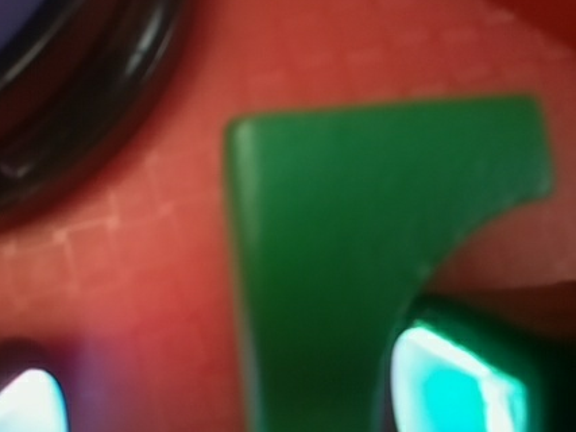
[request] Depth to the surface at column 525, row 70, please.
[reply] 2.9 inches
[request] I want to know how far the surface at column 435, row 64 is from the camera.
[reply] 2.8 inches
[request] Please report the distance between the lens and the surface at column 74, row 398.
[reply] 2.4 inches
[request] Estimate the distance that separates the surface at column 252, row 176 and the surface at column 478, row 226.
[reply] 1.4 inches
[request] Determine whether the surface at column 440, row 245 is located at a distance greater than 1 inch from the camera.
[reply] yep
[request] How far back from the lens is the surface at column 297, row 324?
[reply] 2.6 inches
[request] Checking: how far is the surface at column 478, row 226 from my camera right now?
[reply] 2.8 inches
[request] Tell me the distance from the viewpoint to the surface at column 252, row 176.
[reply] 2.6 inches
